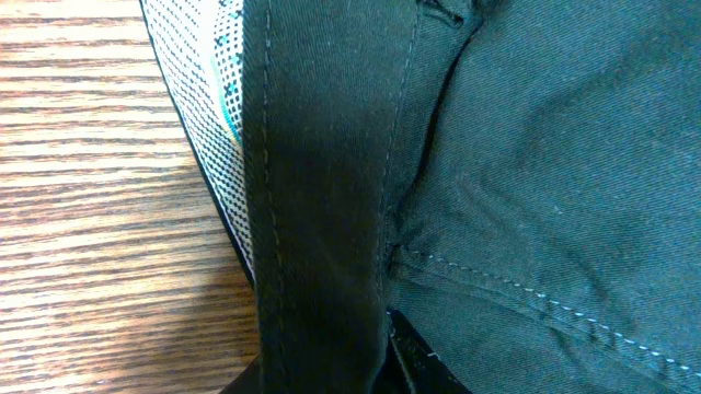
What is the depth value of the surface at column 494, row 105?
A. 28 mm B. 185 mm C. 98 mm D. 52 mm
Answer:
C
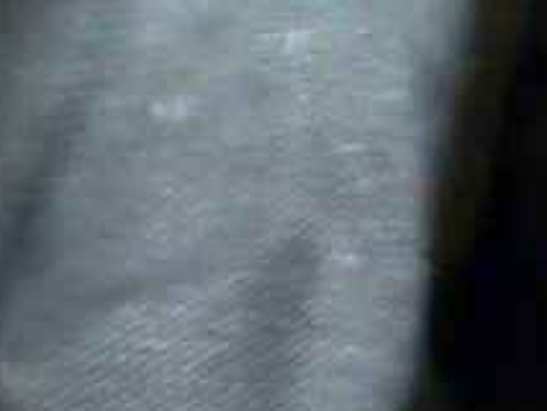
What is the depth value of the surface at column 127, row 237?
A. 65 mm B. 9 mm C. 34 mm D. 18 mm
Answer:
A
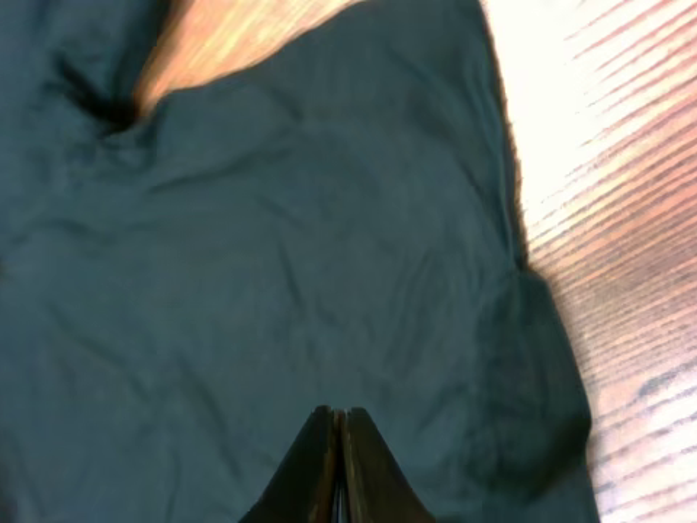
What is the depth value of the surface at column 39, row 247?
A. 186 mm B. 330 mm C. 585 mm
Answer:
B
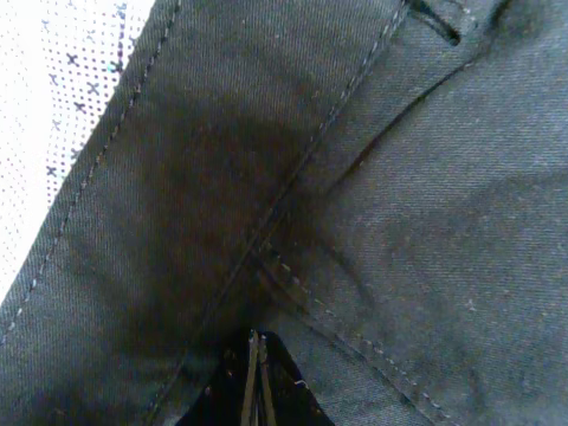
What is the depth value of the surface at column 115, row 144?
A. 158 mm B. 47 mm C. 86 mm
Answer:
C
